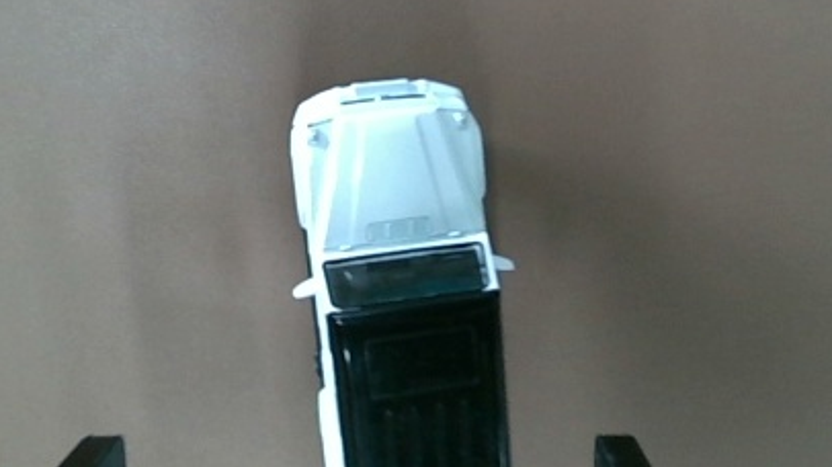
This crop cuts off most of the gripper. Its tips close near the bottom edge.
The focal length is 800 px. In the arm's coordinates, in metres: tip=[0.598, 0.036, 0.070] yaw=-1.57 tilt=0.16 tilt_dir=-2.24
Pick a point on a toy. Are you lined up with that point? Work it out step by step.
Toy: pixel (400, 349)
Going straight down, the gripper lands at: (355, 391)
Offset right in the picture ~ 0.011 m
Offset up in the picture ~ 0.010 m
Picture right, in the arm's axes = (cos(yaw), sin(yaw)) = (cos(-1.57), sin(-1.57)) = (0.001, -1.000)
Picture up, in the arm's axes = (-sin(yaw), cos(yaw)) = (1.000, 0.001)
Move = offset right * picture right + offset up * picture up = 0.011 * (0.001, -1.000) + 0.010 * (1.000, 0.001) = (0.010, -0.011) m
Target = tip + move = (0.598, 0.036) + (0.010, -0.011) = (0.608, 0.025) m
Distance to move = sqrt(0.010**2 + (-0.011)**2) = 0.015 m
Lined up (within 0.02 m)? 0.015 < 0.02, so yes
